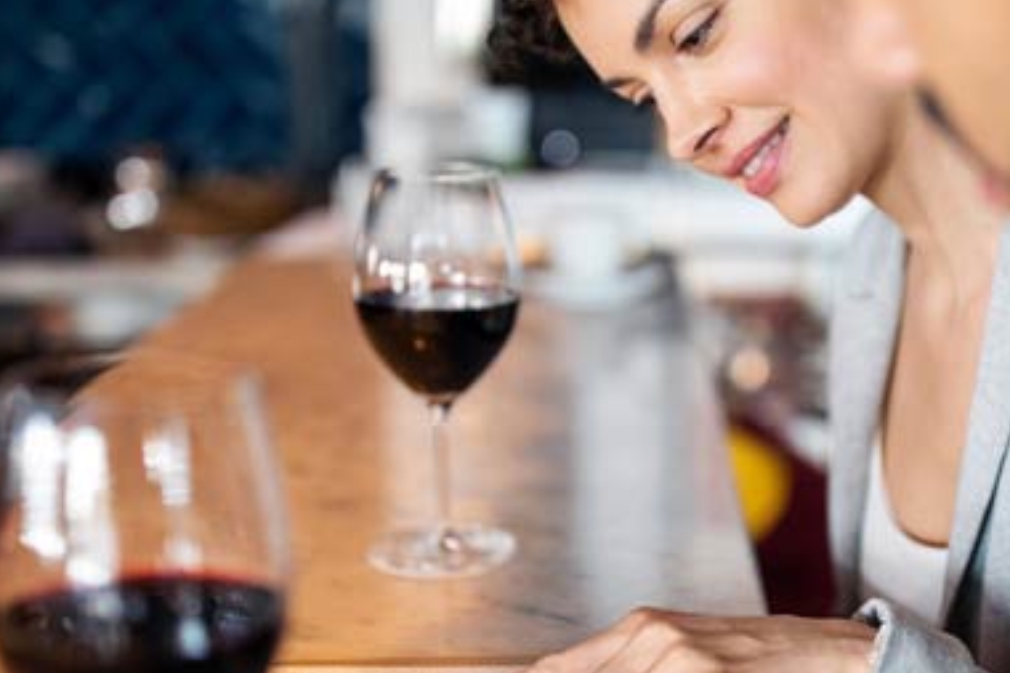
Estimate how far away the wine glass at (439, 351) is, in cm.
144.7
